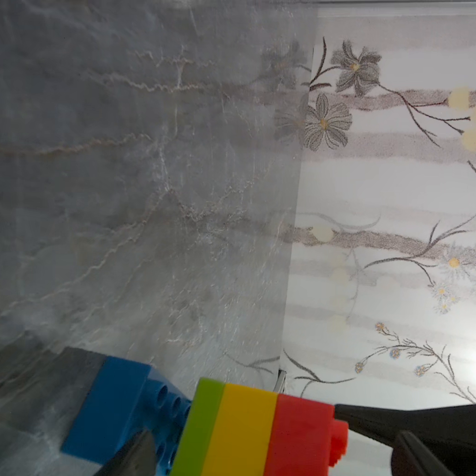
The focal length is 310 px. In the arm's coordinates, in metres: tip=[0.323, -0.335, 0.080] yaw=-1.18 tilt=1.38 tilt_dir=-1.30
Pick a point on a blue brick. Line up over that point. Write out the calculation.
Blue brick: at (110, 412)
Going straight down, the gripper lands at: (269, 448)
Gap right in the image ≈ 0.002 m
Gap up in the image ≈ -0.002 m
Image right, in the arm's axes = (cos(yaw), sin(yaw)) = (cos(-1.18), sin(-1.18)) = (0.381, -0.925)
Image up, in the arm's axes = (-sin(yaw), cos(yaw)) = (0.925, 0.381)
Move = gap right × image right + gap up × image up = 0.002 × (0.381, -0.925) + (-0.002) × (0.925, 0.381) = (-0.001, -0.003) m
New position = tip + move = (0.323, -0.335) + (-0.001, -0.003) = (0.322, -0.338) m
Distance to move = √((-0.001)² + (-0.003)²) = 0.003 m
Lined up before the move (within 0.02 m)? 0.003 < 0.02, so yes
